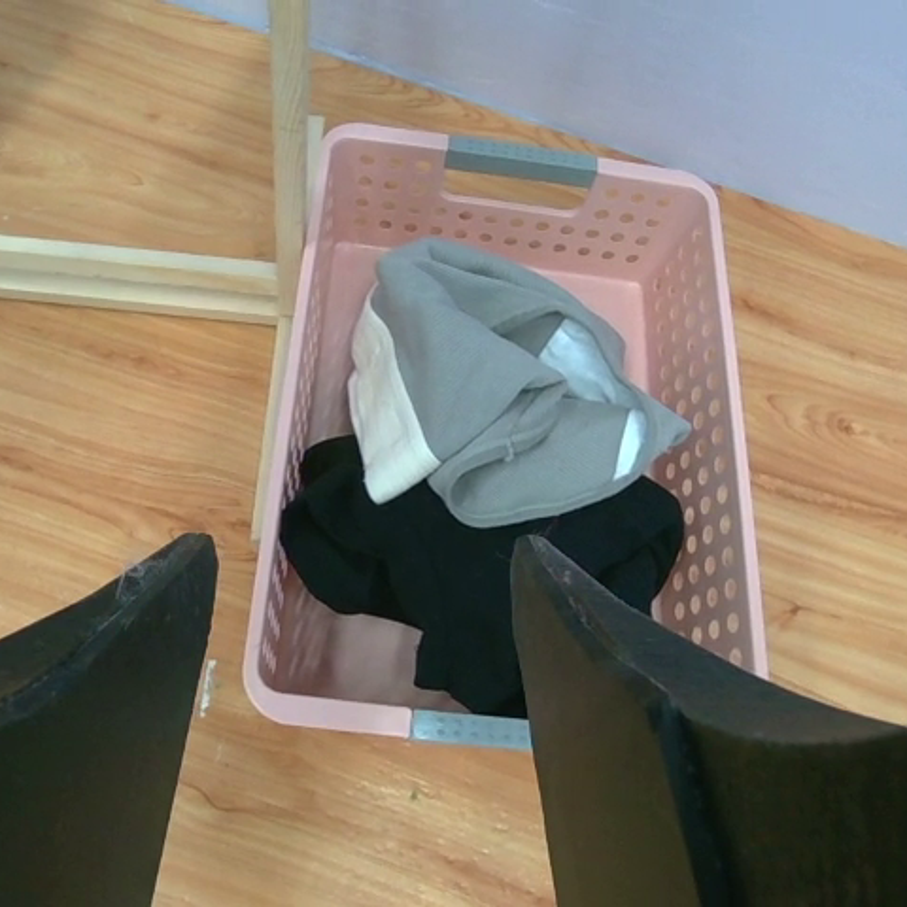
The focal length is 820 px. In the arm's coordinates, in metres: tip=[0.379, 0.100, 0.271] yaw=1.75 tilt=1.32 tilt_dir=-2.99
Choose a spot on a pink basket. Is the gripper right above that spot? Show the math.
Pink basket: pixel (633, 250)
Going straight down, the gripper lands at: (327, 699)
Error right in the image ≈ 0.169 m
Error up in the image ≈ 0.263 m
Image right, in the arm's axes = (cos(yaw), sin(yaw)) = (cos(1.75), sin(1.75)) = (-0.178, 0.984)
Image up, in the arm's axes = (-sin(yaw), cos(yaw)) = (-0.984, -0.178)
Move = error right × image right + error up × image up = 0.169 × (-0.178, 0.984) + 0.263 × (-0.984, -0.178) = (-0.289, 0.119) m
New position = tip + move = (0.379, 0.100) + (-0.289, 0.119) = (0.090, 0.219) m
Length of the move = √((-0.289)² + 0.119²) = 0.313 m
Lined up (within 0.02 m)? 0.313 ≥ 0.02, so no
